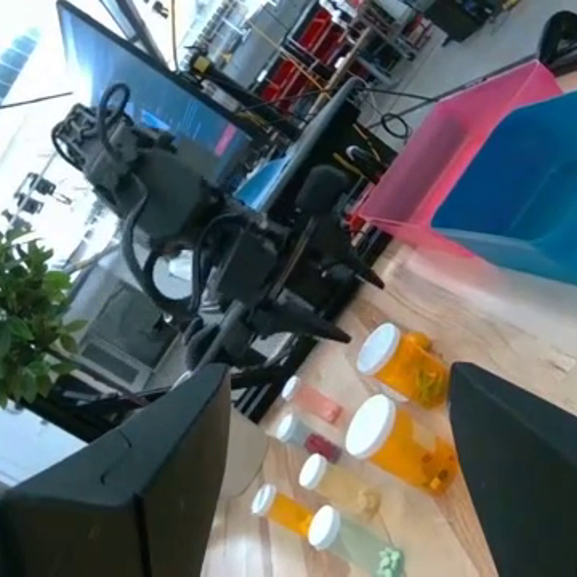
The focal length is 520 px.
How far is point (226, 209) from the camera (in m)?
0.43
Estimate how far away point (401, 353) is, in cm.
40.6
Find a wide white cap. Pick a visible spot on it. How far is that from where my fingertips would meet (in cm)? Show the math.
Where the fingertips would meet: pixel (337, 378), depth ≈ 10.9 cm
Wide white cap: pixel (324, 528), depth ≈ 35.7 cm
Ahead = object depth - fingertip depth = 35.7 - 10.9 = 24.8 cm
Right of the fingertips ≈ 1.5 cm
Down from the fingertips ≈ 14.6 cm
Distance = √(ahead² + right² + down²) = √(24.8² + 1.5² + 14.6²) = 28.8 cm
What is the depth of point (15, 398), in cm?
64.0
